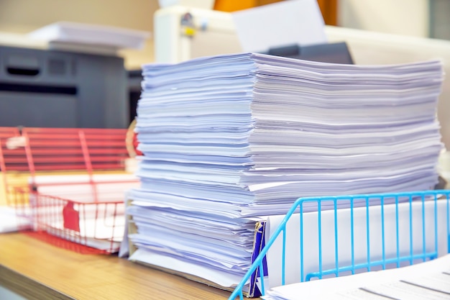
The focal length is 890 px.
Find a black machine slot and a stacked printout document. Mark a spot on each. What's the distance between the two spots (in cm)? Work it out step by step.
Black machine slot: pixel (22, 71), depth ≈ 195.5 cm
Stacked printout document: pixel (269, 148), depth ≈ 104.6 cm
Difference across the image ≈ 52.6 cm
Depth difference = 195.5 - 104.6 = 90.9 cm
Total distance = sqrt(difference across the image^2 + depth difference^2) = sqrt(52.6^2 + 90.9^2) = 105.0 cm
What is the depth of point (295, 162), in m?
1.068
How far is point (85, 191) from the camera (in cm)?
145.8
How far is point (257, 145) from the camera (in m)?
1.037
